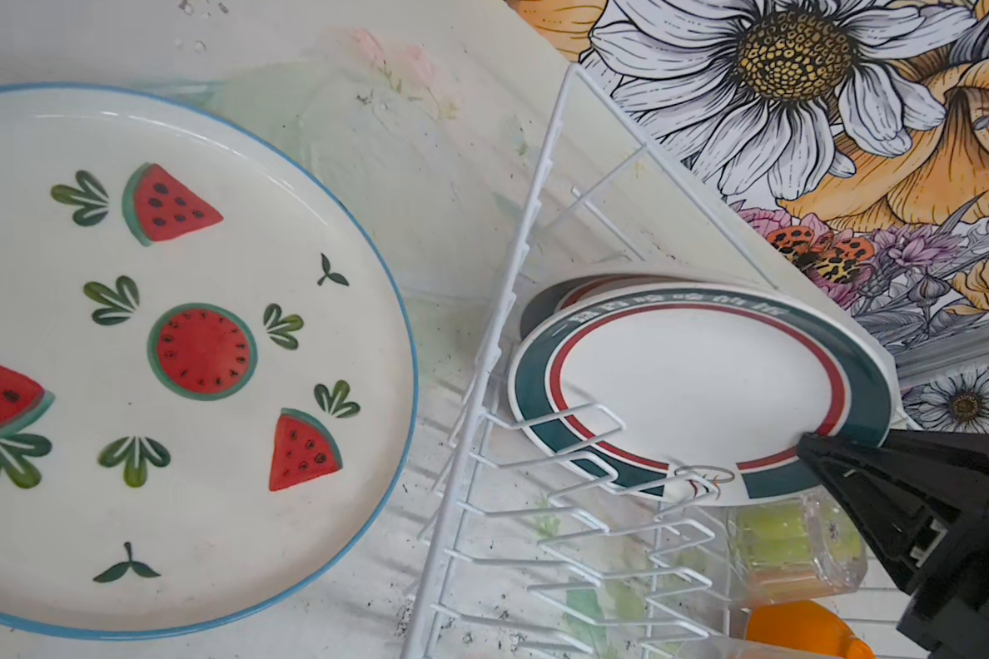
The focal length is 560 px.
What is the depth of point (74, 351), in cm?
20.9
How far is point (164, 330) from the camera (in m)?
0.23
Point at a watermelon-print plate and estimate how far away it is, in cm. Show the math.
Position in the image: (86, 355)
Edge pixels: (2, 622), (165, 101)
Size in the image = √((165 - 2)² + (622 - 101)²) = 546 px
Actual size ≈ 19.7 cm
Depth = focal length · actual size / size in the image = 560 · 19.7 / 546 = 20.2 cm
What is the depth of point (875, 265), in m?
0.73
